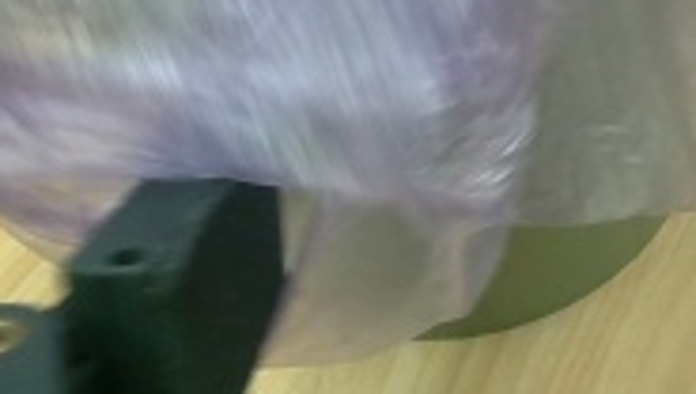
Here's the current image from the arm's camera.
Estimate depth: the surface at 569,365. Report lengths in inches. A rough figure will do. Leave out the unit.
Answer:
9
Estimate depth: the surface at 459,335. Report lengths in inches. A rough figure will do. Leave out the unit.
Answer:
10
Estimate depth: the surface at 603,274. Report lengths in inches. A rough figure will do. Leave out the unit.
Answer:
10
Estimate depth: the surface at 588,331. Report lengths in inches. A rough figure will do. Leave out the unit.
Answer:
9
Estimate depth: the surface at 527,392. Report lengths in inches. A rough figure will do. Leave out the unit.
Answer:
9
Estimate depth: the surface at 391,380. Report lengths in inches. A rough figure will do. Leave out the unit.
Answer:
10
